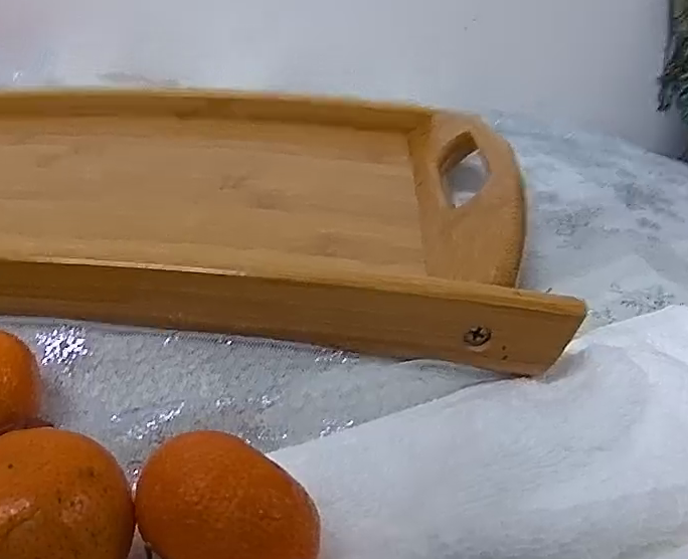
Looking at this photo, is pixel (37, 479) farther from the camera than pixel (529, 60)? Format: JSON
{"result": false}
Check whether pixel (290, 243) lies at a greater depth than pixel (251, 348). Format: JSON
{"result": true}
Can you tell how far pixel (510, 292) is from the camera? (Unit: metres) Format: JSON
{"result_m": 0.219}
